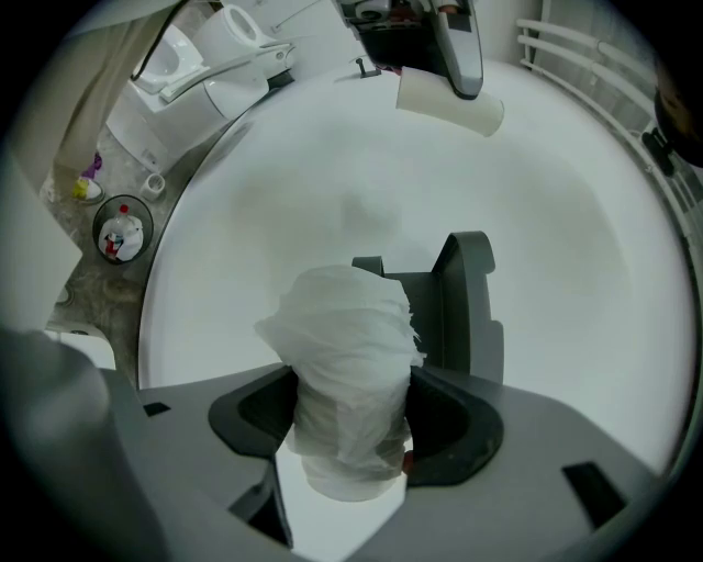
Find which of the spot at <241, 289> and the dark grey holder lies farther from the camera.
the spot at <241, 289>
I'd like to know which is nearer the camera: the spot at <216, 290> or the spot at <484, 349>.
Should be the spot at <484, 349>.
